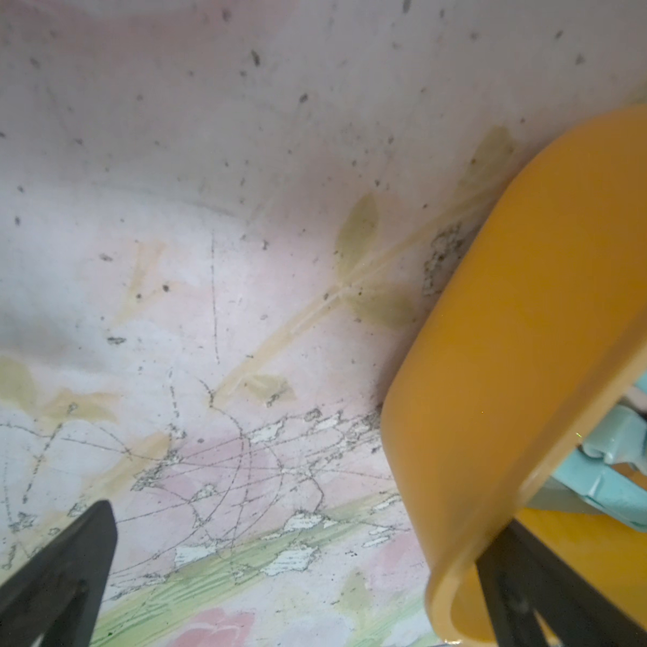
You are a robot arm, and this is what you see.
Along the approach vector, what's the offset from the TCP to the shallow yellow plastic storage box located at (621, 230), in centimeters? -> About 0.8cm.
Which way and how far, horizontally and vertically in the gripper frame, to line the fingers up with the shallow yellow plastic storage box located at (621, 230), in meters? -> 0.064m to the right / 0.070m up.
